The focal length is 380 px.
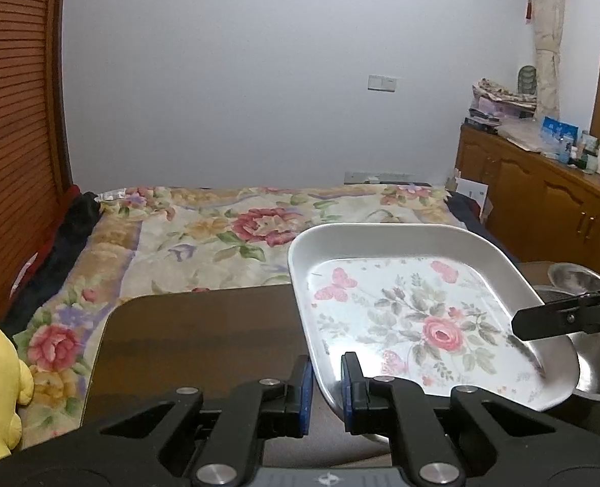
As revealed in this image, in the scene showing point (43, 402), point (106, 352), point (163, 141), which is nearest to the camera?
point (106, 352)

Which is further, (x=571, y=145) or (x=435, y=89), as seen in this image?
(x=435, y=89)

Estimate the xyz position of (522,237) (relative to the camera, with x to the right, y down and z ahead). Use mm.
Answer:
(1123, -51, 1689)

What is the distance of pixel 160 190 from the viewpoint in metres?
1.331

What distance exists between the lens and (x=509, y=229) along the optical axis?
179.1cm

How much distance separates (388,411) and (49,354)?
0.709m

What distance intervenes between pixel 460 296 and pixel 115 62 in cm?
210.5

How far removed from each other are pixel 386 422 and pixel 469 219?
1.401 metres

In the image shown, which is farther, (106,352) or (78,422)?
(78,422)

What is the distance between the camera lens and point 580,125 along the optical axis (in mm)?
1583

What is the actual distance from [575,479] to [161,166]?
2.190 metres

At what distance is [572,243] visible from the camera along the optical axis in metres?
1.328

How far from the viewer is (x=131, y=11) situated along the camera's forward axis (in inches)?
62.19

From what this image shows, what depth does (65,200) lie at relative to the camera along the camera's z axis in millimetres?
1042

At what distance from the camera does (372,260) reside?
0.231 metres

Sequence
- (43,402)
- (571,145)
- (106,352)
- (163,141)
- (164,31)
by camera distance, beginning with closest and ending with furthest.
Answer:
(106,352)
(43,402)
(571,145)
(164,31)
(163,141)

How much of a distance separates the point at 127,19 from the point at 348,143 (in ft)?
4.787

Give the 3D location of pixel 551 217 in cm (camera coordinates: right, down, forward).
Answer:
(115.0, -14.4, 146.7)

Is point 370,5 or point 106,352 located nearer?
point 106,352

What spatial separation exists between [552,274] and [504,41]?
2.244 meters

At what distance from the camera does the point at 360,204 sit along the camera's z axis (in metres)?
1.379

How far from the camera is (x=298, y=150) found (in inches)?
83.00

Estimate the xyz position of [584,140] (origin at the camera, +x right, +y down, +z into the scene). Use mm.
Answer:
(1457, -584, 1506)
